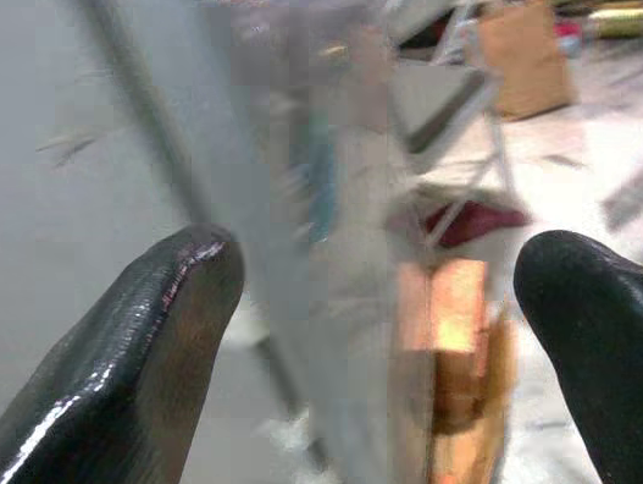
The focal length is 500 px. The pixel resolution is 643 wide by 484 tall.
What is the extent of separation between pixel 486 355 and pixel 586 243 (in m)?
0.847

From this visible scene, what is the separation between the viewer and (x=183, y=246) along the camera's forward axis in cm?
8.3

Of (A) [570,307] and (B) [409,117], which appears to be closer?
(A) [570,307]

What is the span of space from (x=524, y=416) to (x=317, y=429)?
2.085 feet

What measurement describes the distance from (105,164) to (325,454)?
0.258 metres

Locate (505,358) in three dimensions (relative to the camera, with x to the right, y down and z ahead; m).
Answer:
(0.348, 0.220, 0.927)

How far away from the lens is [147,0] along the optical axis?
0.185 m

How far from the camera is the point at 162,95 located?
0.205m

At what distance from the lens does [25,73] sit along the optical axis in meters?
0.206

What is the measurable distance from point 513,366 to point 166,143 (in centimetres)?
86.8

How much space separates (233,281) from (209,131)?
0.452 ft

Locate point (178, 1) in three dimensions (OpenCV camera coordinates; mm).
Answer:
(-55, -93, 192)

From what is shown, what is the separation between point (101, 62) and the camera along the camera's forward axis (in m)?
0.197

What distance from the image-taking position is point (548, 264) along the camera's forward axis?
91 mm

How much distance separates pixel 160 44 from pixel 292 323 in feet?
0.547

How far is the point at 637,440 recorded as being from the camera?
6.6 centimetres

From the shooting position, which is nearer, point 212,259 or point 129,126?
point 212,259

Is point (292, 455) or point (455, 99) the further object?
point (455, 99)

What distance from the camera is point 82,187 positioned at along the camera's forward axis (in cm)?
24.4

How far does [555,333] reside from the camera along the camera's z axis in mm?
89

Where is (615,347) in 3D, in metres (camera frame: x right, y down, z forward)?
(0.043, 0.016, 0.071)

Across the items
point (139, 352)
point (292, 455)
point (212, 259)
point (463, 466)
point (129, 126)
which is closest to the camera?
point (139, 352)

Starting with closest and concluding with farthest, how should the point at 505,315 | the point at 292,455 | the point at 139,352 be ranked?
1. the point at 139,352
2. the point at 292,455
3. the point at 505,315
